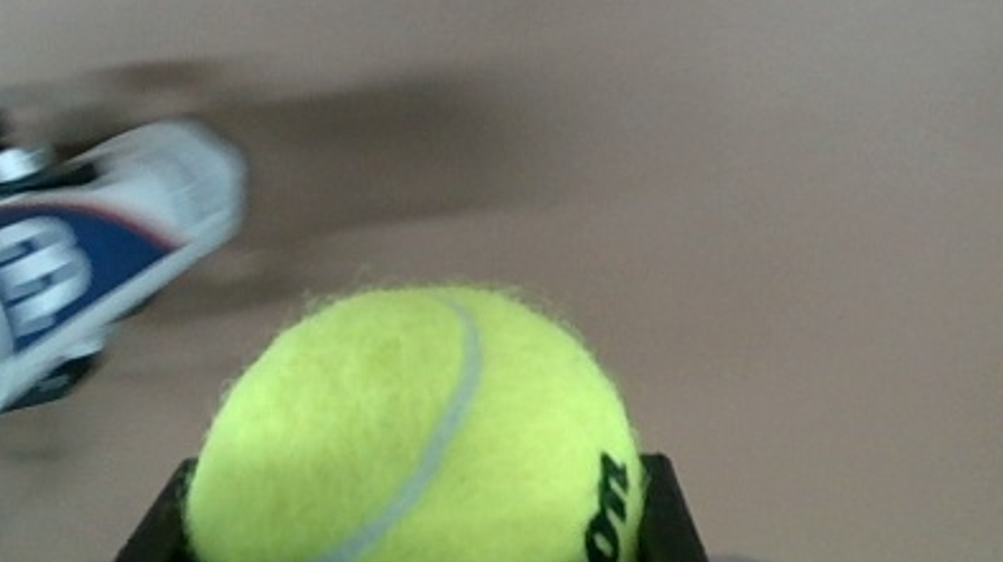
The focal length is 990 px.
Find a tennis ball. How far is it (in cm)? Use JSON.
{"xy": [413, 502], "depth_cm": 11.2}
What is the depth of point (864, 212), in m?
0.457
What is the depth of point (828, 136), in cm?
44.5
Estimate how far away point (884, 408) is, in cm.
49.5
